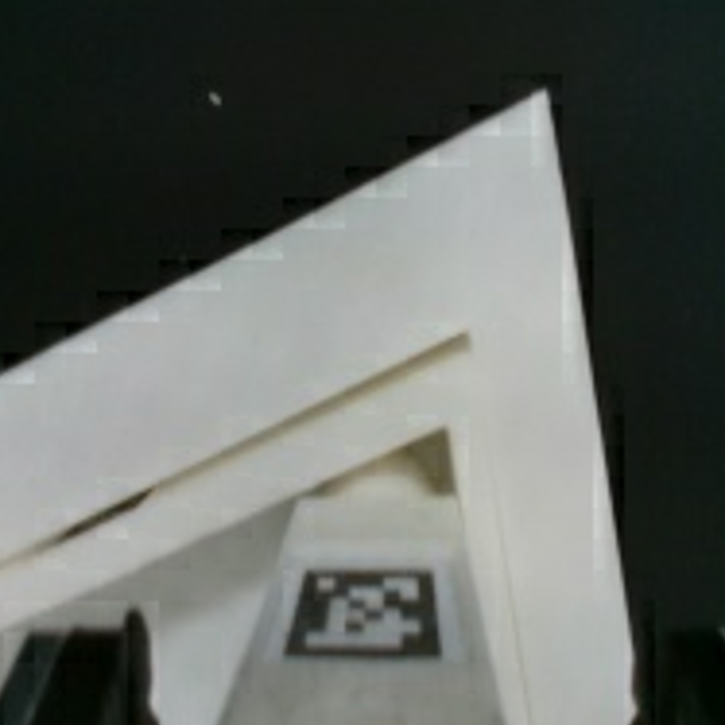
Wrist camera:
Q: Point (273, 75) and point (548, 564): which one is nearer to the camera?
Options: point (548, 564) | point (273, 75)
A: point (548, 564)
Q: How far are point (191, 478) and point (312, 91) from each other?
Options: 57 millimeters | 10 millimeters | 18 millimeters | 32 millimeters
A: 57 millimeters
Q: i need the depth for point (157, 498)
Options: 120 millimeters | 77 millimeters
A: 120 millimeters
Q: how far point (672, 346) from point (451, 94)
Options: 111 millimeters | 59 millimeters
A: 59 millimeters
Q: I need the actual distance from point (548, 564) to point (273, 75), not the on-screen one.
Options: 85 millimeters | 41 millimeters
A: 85 millimeters
